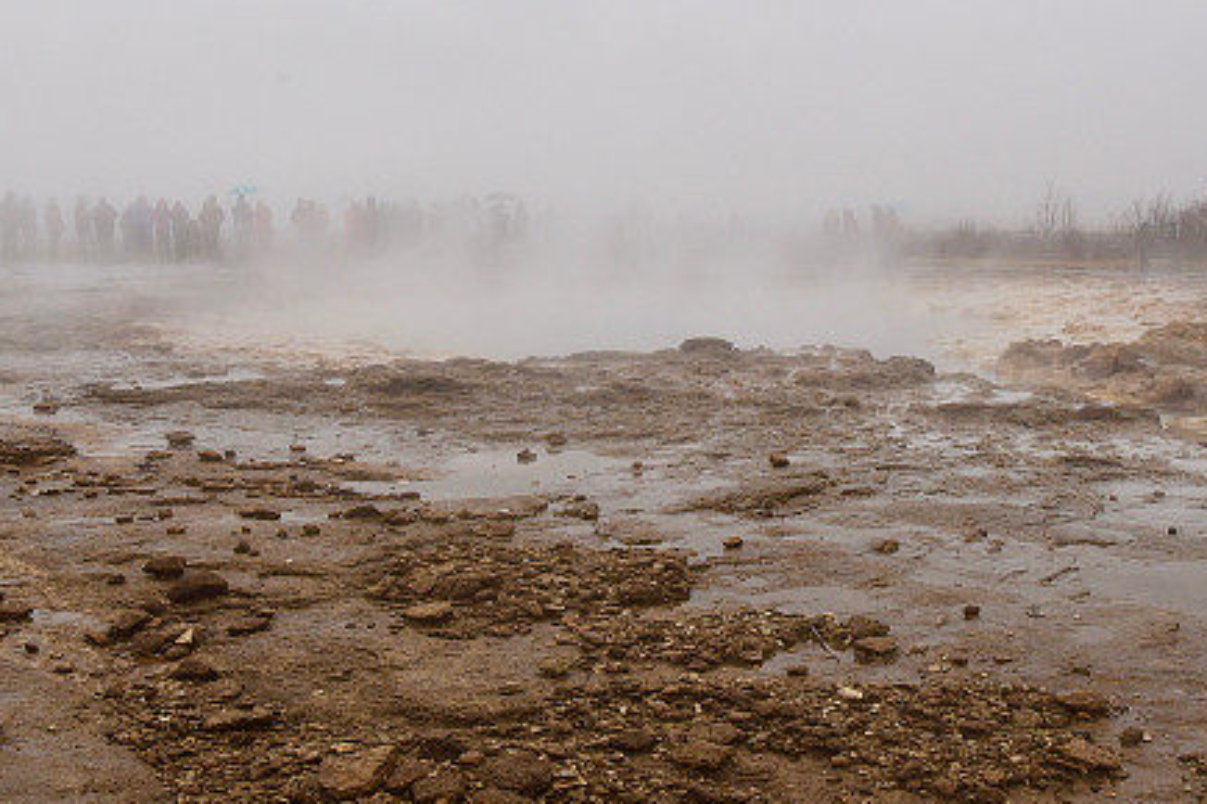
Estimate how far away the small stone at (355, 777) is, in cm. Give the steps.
Edge pixels: (313, 778), (395, 763)
Actual span ≈ 27.8 cm
Apparent span = √((395 − 313)² + (778 − 763)²) = 83 px
Focal length ≈ 1150 px
Depth = focal length × actual span / apparent span = 1150 × 27.8 / 83 = 385.2 cm
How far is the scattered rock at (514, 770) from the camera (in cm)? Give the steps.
Edge pixels: (485, 763), (553, 780)
Actual span ≈ 23.8 cm
Apparent span = √((553 − 485)² + (780 − 763)²) = 70 px
Depth = focal length × actual span / apparent span = 1150 × 23.8 / 70 = 391.0 cm
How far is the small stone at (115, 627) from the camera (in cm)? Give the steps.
Edge pixels: (91, 645), (150, 611)
Actual span ≈ 30.6 cm
Apparent span = √((150 − 91)² + (645 − 611)²) = 68 px
Depth = focal length × actual span / apparent span = 1150 × 30.6 / 68 = 517.5 cm
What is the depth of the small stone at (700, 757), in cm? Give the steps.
Edge pixels: (668, 753), (732, 762)
Actual span ≈ 23.1 cm
Apparent span = √((732 − 668)² + (762 − 753)²) = 65 px
Depth = focal length × actual span / apparent span = 1150 × 23.1 / 65 = 408.7 cm
